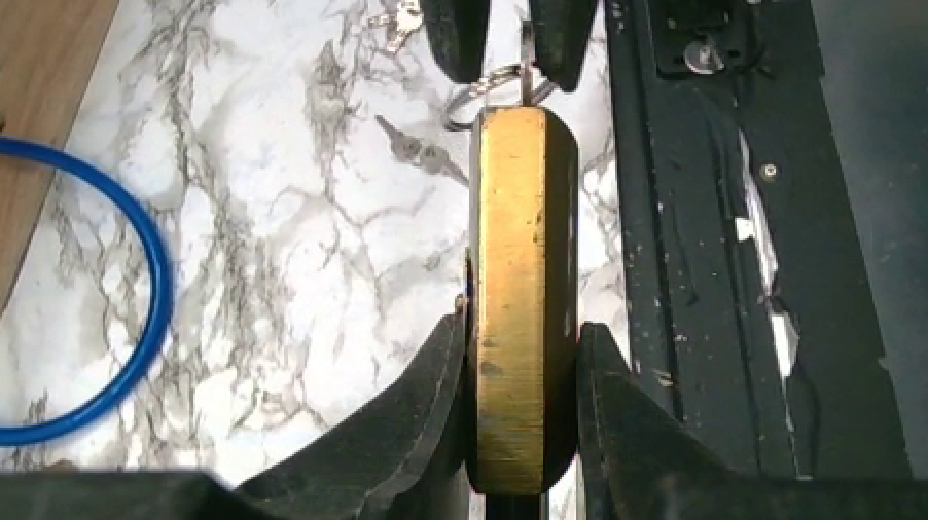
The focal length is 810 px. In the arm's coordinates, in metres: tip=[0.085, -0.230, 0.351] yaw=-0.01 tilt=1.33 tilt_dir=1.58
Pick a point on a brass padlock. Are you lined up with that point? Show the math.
Brass padlock: pixel (525, 149)
Where the gripper would land if lowered straight down: (530, 341)
Offset right in the picture: about 0.007 m
Offset up in the picture: about 0.008 m
Picture right, in the arm's axes = (cos(yaw), sin(yaw)) = (cos(-0.01), sin(-0.01)) = (1.000, -0.010)
Picture up, in the arm's axes = (-sin(yaw), cos(yaw)) = (0.010, 1.000)
Move = offset right * picture right + offset up * picture up = 0.007 * (1.000, -0.010) + 0.008 * (0.010, 1.000) = (0.007, 0.008) m
Goal = tip + move = (0.085, -0.230) + (0.007, 0.008) = (0.092, -0.222) m
Distance to move = sqrt(0.007^2 + 0.008^2) = 0.011 m
Lined up (within 0.02 m)? 0.011 < 0.02, so yes
